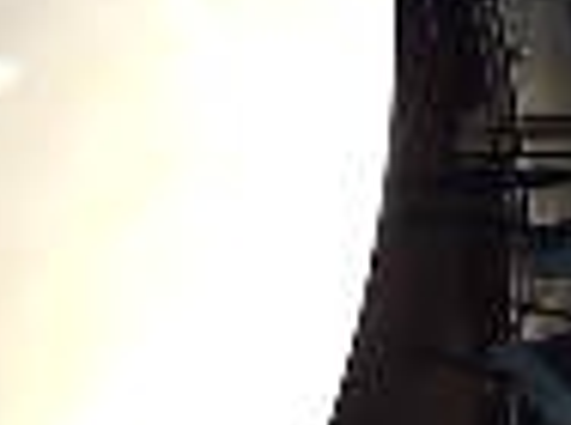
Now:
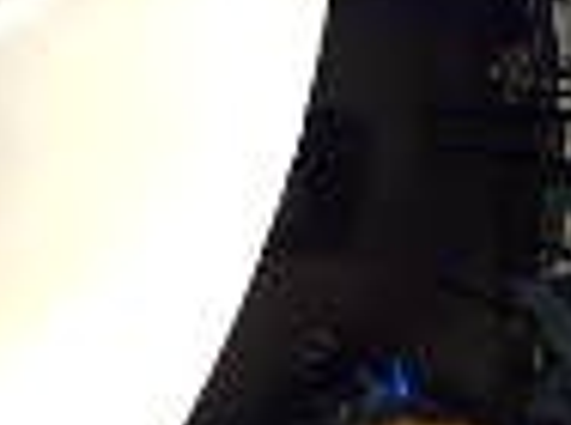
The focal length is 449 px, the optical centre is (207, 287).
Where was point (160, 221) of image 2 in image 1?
out of view
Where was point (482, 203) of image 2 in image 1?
[451, 270]
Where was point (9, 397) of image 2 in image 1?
out of view
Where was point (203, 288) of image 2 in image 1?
out of view
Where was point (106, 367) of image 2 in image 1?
out of view
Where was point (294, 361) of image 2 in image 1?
out of view
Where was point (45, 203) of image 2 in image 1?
out of view
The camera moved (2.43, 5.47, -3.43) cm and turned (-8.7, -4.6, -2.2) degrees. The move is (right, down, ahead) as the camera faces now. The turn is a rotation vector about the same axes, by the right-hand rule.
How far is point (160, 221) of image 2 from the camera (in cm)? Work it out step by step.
In image 1: out of view, so can't triangulate
Depth by eye ~ 15.9 cm
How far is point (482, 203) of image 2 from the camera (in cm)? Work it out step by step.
In image 1: (451, 270)
Lens distortion: too large to triangulate
Depth by eye ~ 146.3 cm
